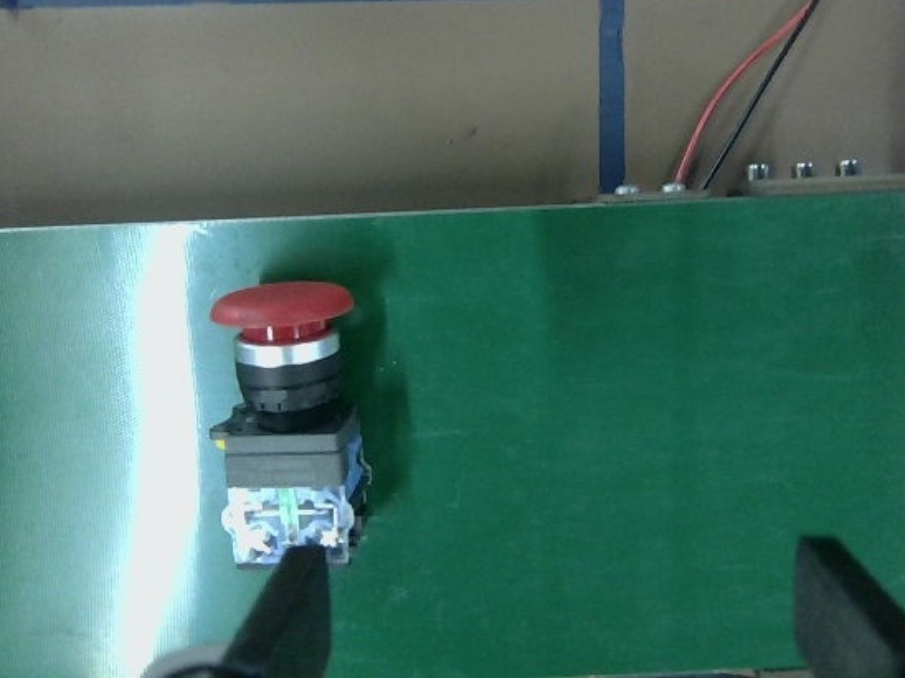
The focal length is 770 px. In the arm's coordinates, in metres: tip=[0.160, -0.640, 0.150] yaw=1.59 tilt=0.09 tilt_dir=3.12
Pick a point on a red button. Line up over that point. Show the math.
Red button: pixel (278, 310)
Going straight down, the gripper lands at: (538, 460)
Error right in the image ≈ -0.075 m
Error up in the image ≈ 0.049 m
Image right, in the arm's axes = (cos(yaw), sin(yaw)) = (cos(1.59), sin(1.59)) = (-0.019, 1.000)
Image up, in the arm's axes = (-sin(yaw), cos(yaw)) = (-1.000, -0.019)
Move = error right × image right + error up × image up = -0.075 × (-0.019, 1.000) + 0.049 × (-1.000, -0.019) = (-0.048, -0.076) m
Goal = tip + move = (0.160, -0.640) + (-0.048, -0.076) = (0.112, -0.716) m
Distance to move = √((-0.048)² + (-0.076)²) = 0.090 m
Lined up before moving (within 0.02 m)? 0.090 ≥ 0.02, so no
